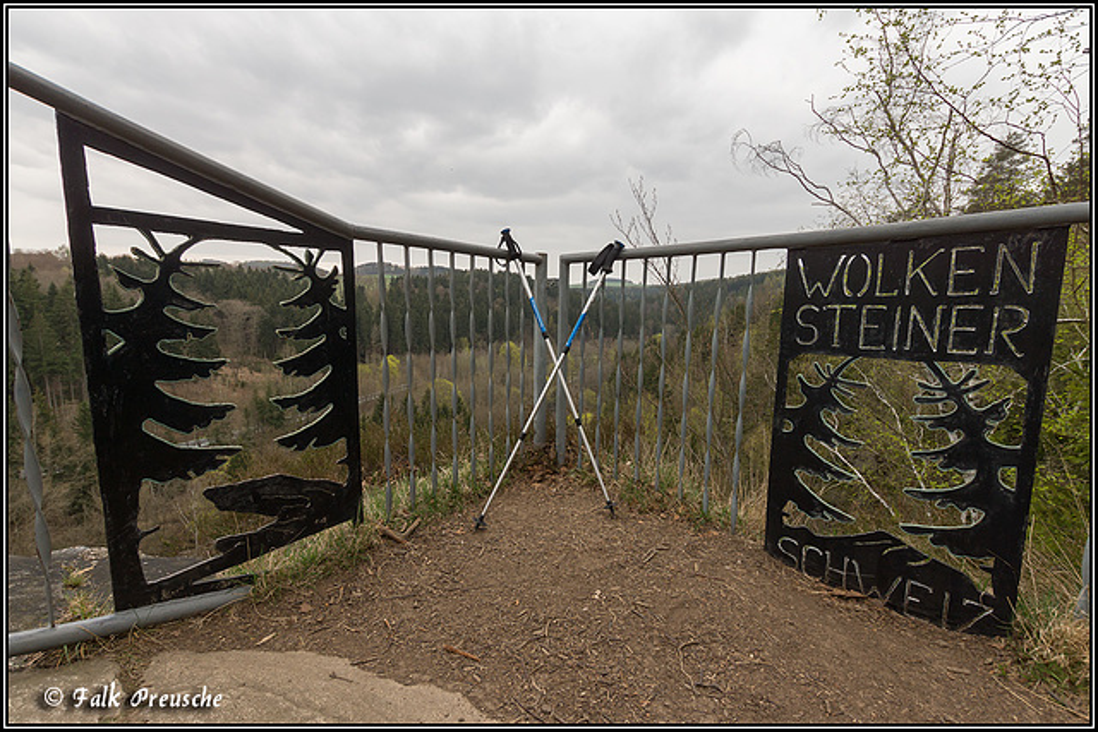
Of the black metal gate panel at 153,364 and the fir tree cutout at 151,403, the bigger one in real life is the black metal gate panel.
The 3D distance between the fir tree cutout at 151,403 and the black metal gate panel at 153,364 comes to 8.5 cm.
The fir tree cutout at 151,403 sits 113.1 cm from the camera.
